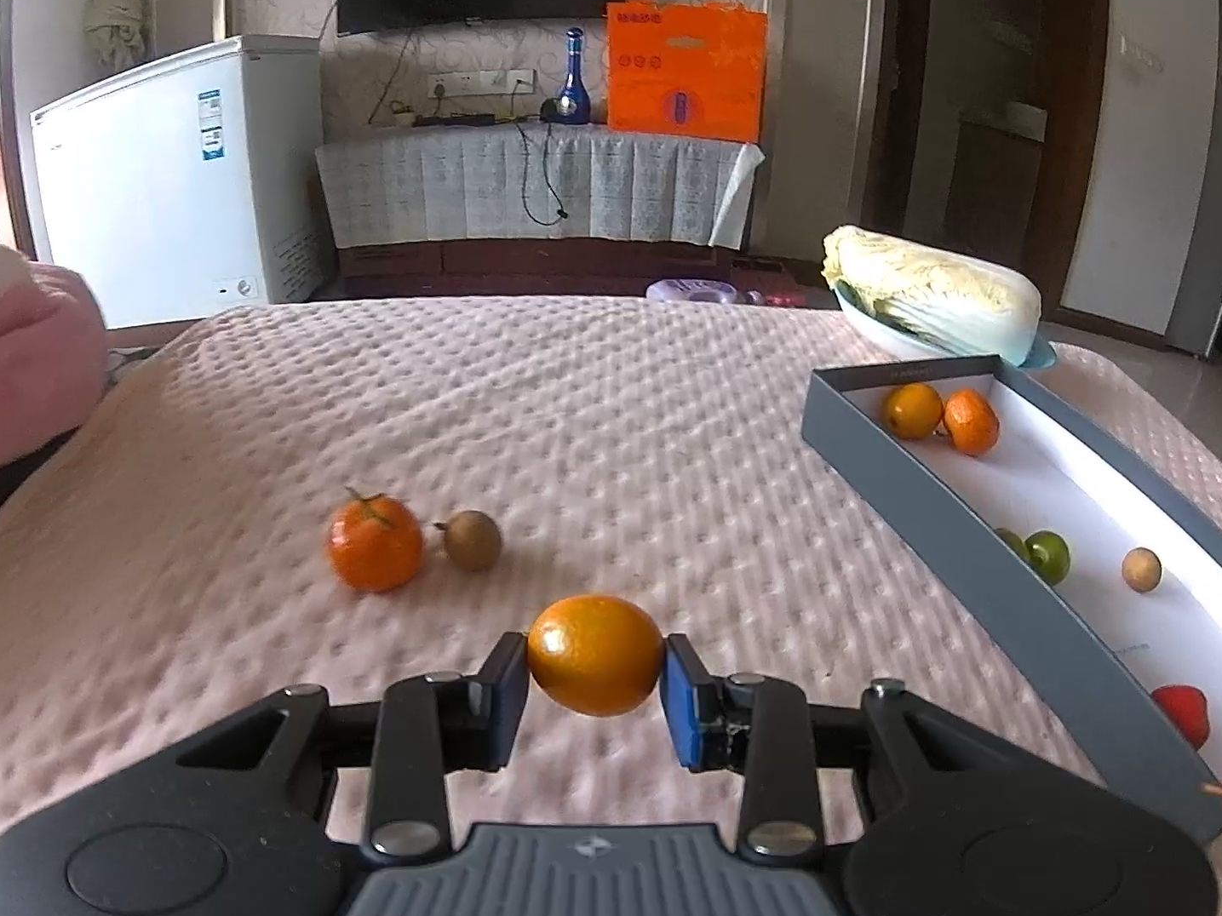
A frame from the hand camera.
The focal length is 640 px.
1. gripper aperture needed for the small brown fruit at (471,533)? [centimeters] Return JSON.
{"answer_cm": 2.3}
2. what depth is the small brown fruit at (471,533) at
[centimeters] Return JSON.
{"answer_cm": 24.9}
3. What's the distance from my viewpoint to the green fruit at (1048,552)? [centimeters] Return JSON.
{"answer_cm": 23.5}
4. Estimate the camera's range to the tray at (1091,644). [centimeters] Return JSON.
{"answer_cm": 17.3}
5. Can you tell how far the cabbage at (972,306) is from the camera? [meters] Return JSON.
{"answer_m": 0.411}
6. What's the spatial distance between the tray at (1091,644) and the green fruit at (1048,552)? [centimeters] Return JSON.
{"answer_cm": 7.3}
